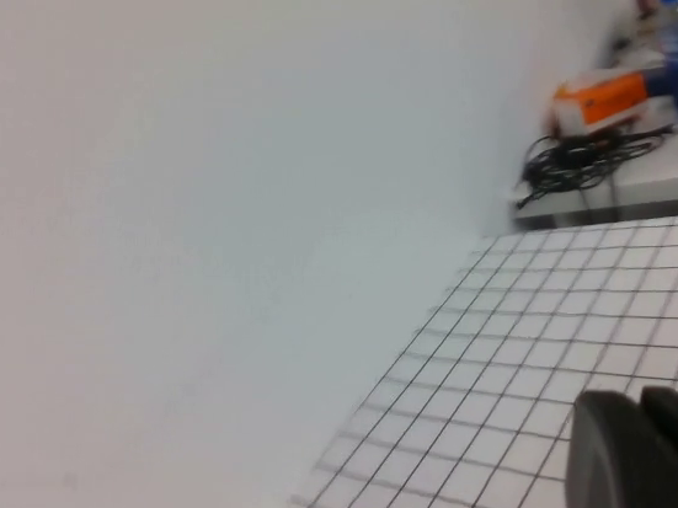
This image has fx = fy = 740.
<question>Give the depth of the spot at [335, 443] relative to the camera. (in inches) Digits only.</question>
<answer>30.8</answer>
<question>Depth reading at the spot at [430, 288]? (in inches) Digits only.</question>
<answer>36.7</answer>
<question>What depth does the camera see the spot at [3, 196] at? (in inches) Digits only.</question>
<answer>20.1</answer>
<question>is the camera less than 60 inches away from the spot at [374, 7]
Return a boolean.</question>
<answer>true</answer>
<question>How far from the camera would you say the spot at [124, 44] is? (in inches) Digits only.</question>
<answer>23.0</answer>
